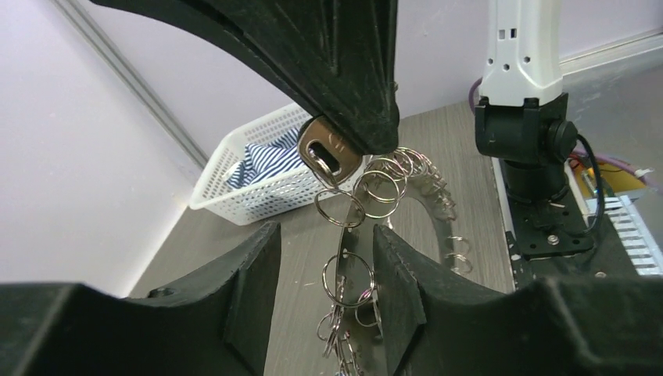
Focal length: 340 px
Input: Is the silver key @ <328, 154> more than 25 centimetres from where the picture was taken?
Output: Nope
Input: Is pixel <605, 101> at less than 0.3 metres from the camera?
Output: Nope
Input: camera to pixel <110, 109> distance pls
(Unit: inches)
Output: 29.6 inches, roughly.
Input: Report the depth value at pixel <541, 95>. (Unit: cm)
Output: Depth: 31.0 centimetres.
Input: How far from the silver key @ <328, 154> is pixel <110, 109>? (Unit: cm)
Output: It's about 81.5 centimetres.
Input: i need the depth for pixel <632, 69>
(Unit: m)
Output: Estimated at 0.507 metres.
